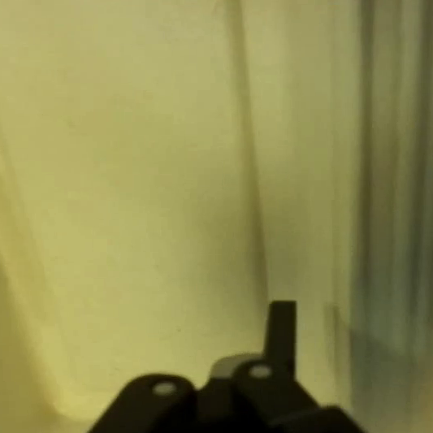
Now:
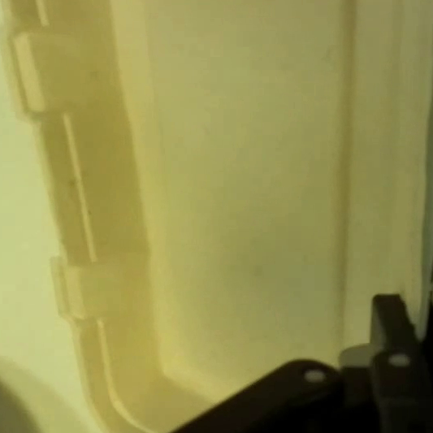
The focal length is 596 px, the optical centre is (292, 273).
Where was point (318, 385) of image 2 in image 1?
on the gripper
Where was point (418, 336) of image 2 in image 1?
on the gripper
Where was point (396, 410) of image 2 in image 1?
on the gripper
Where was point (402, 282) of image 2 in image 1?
moved
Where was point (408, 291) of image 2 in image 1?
moved
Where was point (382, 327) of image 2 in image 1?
on the gripper
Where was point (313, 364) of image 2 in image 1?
on the gripper
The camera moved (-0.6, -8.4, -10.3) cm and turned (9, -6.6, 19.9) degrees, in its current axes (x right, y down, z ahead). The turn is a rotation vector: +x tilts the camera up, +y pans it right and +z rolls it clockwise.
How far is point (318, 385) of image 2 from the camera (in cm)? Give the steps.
In image 1: it moves with the camera, so can't triangulate
Estimated depth ~ 11.6 cm
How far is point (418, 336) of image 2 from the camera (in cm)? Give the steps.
In image 1: it moves with the camera, so can't triangulate
Estimated depth ~ 14.3 cm
